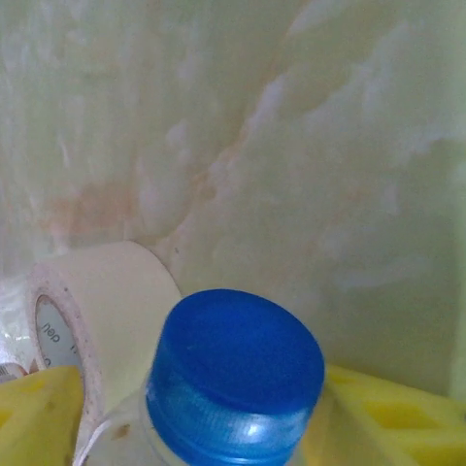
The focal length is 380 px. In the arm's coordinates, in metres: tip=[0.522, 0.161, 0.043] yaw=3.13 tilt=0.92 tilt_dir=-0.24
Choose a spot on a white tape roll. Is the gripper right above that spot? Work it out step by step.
White tape roll: at (109, 301)
Where the gripper would land: (186, 381)
Offset right in the picture ≈ -0.035 m
Offset up in the picture ≈ 0.010 m
Picture right, in the arm's axes = (cos(yaw), sin(yaw)) = (cos(3.13), sin(3.13)) = (-1.000, 0.012)
Picture up, in the arm's axes = (-sin(yaw), cos(yaw)) = (-0.012, -1.000)
Move = offset right × picture right + offset up × picture up = -0.035 × (-1.000, 0.012) + 0.010 × (-0.012, -1.000) = (0.035, -0.010) m
Target = tip + move = (0.522, 0.161) + (0.035, -0.010) = (0.557, 0.151) m
Length of the move = √(0.035² + (-0.010)²) = 0.036 m
Lined up (within 0.02 m)? 0.036 ≥ 0.02, so no
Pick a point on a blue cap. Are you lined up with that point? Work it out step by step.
Blue cap: at (235, 364)
Where the gripper would land: (186, 381)
Offset right in the picture ≈ 0.022 m
Offset up in the picture ≈ 0.017 m
Picture right, in the arm's axes = (cos(yaw), sin(yaw)) = (cos(3.13), sin(3.13)) = (-1.000, 0.012)
Picture up, in the arm's axes = (-sin(yaw), cos(yaw)) = (-0.012, -1.000)
Move = offset right × picture right + offset up × picture up = 0.022 × (-1.000, 0.012) + 0.017 × (-0.012, -1.000) = (-0.022, -0.017) m
Target = tip + move = (0.522, 0.161) + (-0.022, -0.017) = (0.500, 0.144) m
Length of the move = √((-0.022)² + (-0.017)²) = 0.028 m
Lined up (within 0.02 m)? 0.028 ≥ 0.02, so no
